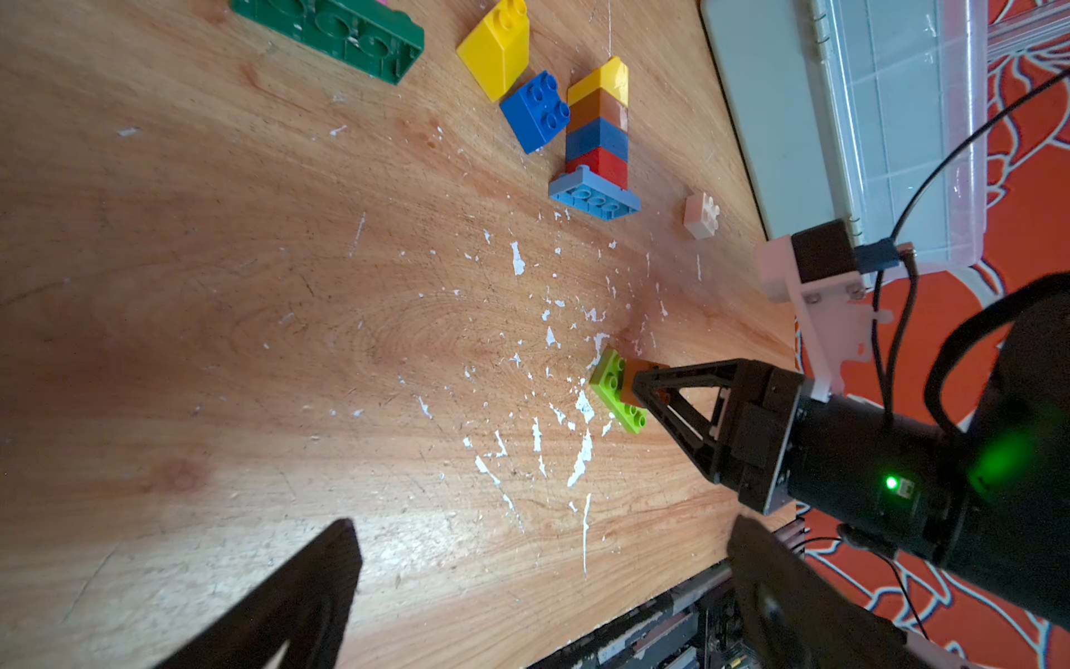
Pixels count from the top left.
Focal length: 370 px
(1) What's the minimum gripper opening that fits around the blue brick at column 536, row 112? [mm]
Solution: 35
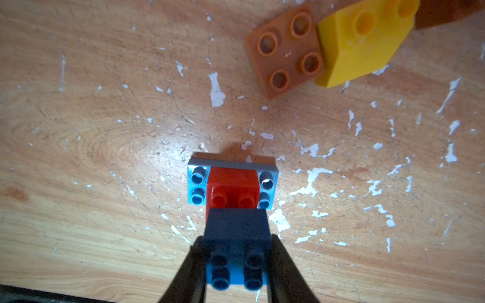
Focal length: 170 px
(2) What's the minimum gripper opening that fits around the blue lego brick at column 236, row 234? [mm]
Solution: 31
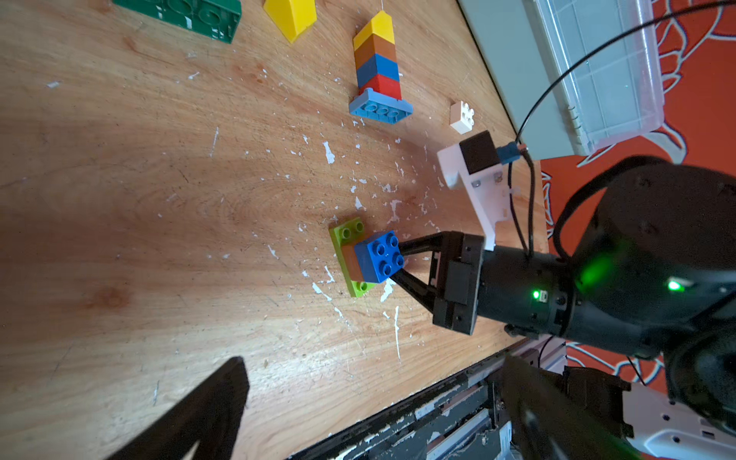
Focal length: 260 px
(3) What's the minimum gripper opening that fits around the small blue brick at column 377, row 251? [mm]
Solution: 37
